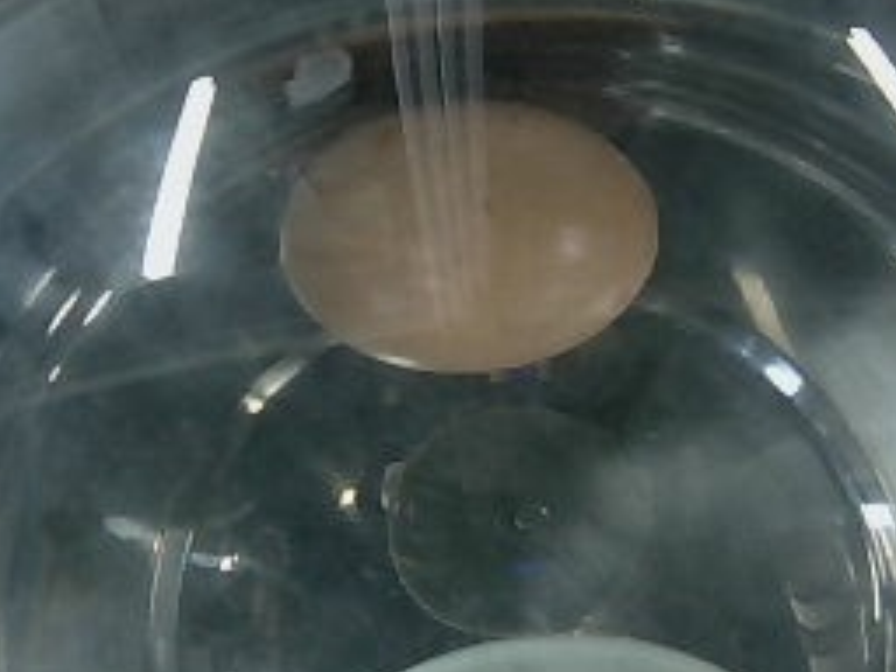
required jaw opening for the small tan-brown oval egg	5.9 cm
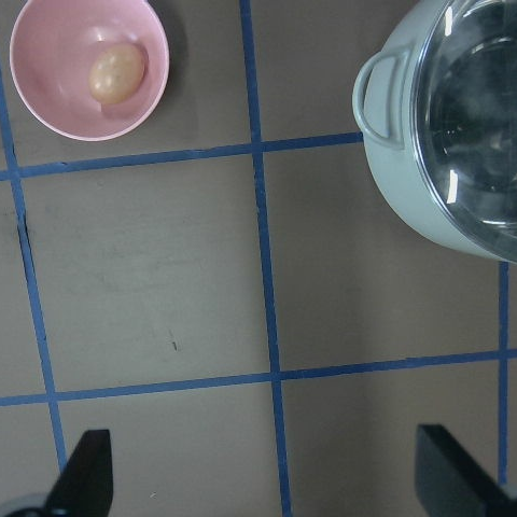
required jaw opening for the tan egg	4.3 cm
